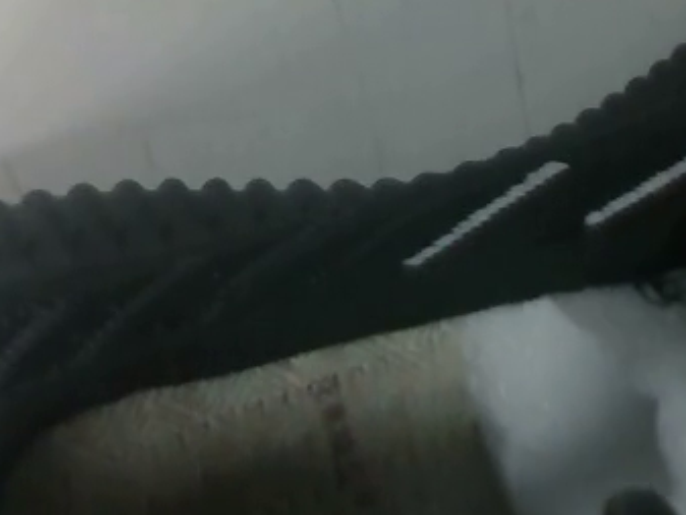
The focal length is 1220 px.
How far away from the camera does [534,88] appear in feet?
0.64

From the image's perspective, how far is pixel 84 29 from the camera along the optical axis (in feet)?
0.57

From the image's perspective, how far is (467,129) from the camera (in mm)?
192

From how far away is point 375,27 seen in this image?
185mm

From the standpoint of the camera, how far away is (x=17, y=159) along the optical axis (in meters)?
0.17

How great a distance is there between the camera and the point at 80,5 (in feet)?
0.57

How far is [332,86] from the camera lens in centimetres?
18.5

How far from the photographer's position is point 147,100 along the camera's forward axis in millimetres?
178

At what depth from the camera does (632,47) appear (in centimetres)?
19.6

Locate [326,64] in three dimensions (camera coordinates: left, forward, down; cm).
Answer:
(0.2, 18.4, -2.9)
